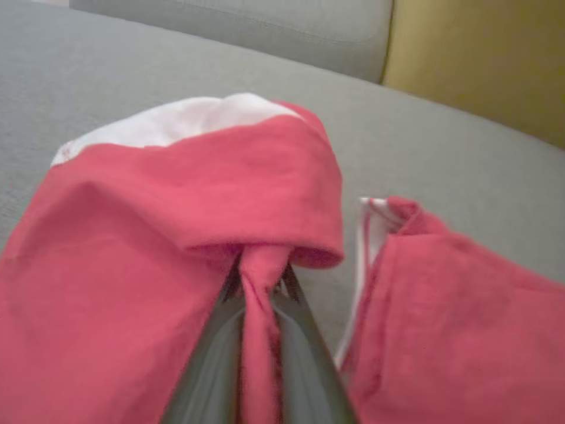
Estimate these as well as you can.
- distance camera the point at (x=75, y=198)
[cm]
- roughly 15.1 cm
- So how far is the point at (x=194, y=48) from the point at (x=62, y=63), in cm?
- roughly 12.0 cm
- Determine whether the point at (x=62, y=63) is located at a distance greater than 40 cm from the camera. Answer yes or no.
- no
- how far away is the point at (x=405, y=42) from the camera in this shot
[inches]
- roughly 15.9 in
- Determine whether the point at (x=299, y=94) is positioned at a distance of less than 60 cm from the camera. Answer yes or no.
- yes
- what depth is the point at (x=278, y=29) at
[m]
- roughly 0.473 m
